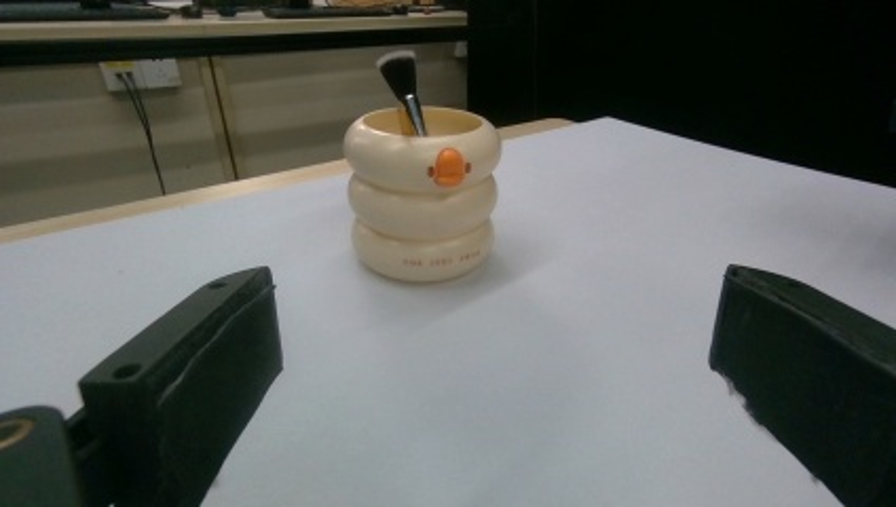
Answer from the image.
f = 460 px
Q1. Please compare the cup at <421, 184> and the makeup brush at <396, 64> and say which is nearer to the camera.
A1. The cup is closer.

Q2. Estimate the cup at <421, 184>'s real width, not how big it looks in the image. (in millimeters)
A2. I'd estimate 95 millimeters.

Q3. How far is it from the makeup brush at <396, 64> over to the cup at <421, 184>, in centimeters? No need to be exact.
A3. That's roughly 10 centimeters.

